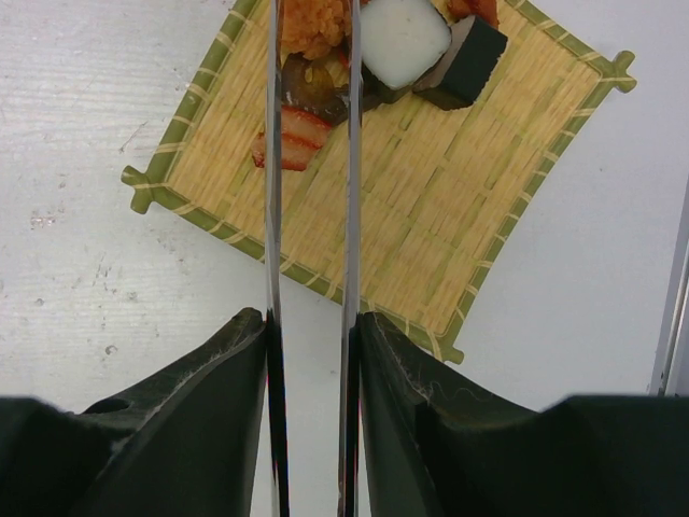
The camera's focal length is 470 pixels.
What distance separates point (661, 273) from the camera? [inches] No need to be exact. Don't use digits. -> Fifteen inches
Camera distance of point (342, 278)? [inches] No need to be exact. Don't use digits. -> Eleven inches
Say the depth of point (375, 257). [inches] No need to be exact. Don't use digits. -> Eleven inches
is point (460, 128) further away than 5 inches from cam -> Yes
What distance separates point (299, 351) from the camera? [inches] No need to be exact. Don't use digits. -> Twelve inches
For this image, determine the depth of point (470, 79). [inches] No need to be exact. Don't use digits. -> Ten inches
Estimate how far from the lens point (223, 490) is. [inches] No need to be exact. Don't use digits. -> Three inches
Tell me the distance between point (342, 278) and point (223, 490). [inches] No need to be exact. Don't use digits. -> Eight inches
